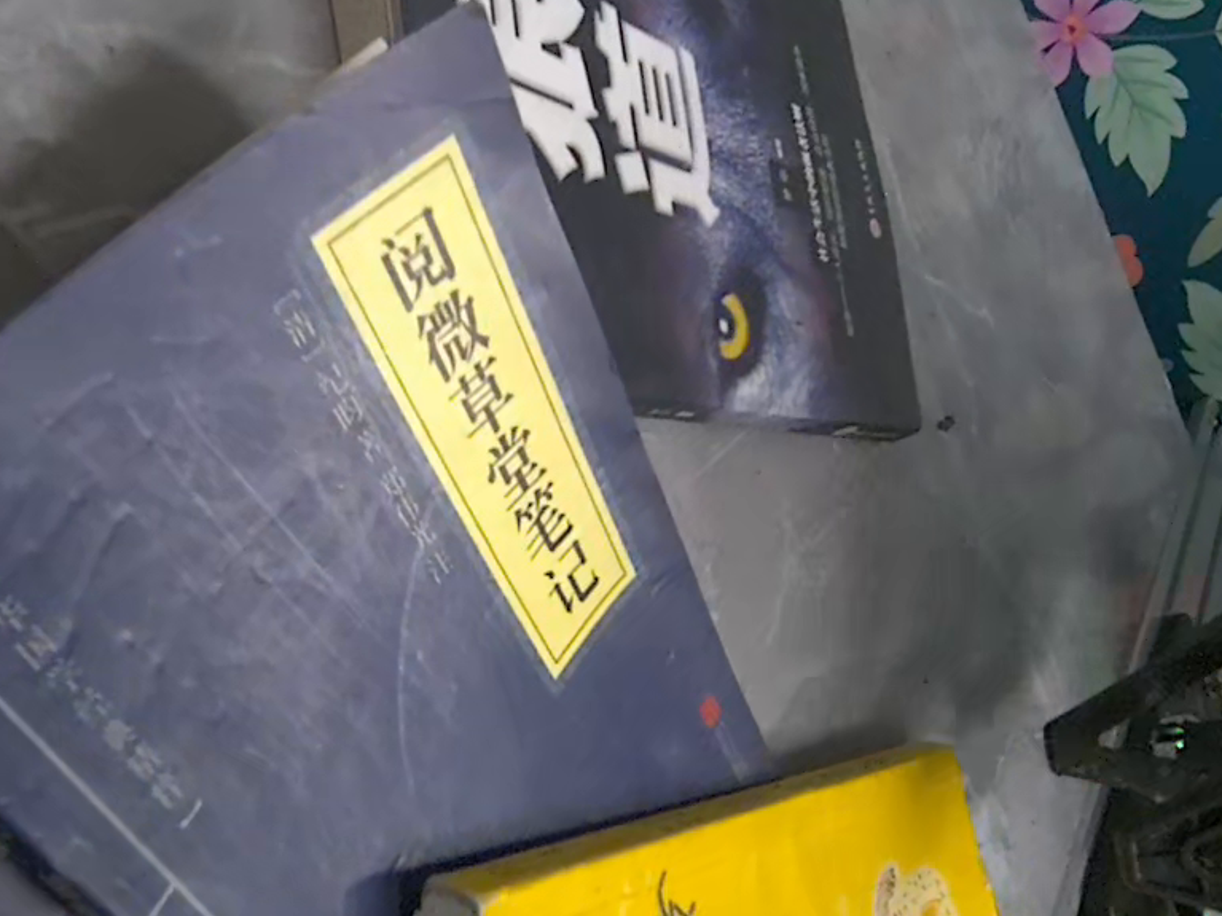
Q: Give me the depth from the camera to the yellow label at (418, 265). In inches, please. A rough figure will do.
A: That's 7 inches.
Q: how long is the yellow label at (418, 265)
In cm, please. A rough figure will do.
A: 9 centimetres end to end.
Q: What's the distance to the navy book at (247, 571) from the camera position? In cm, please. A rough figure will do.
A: The camera is 16 centimetres from the navy book at (247, 571).
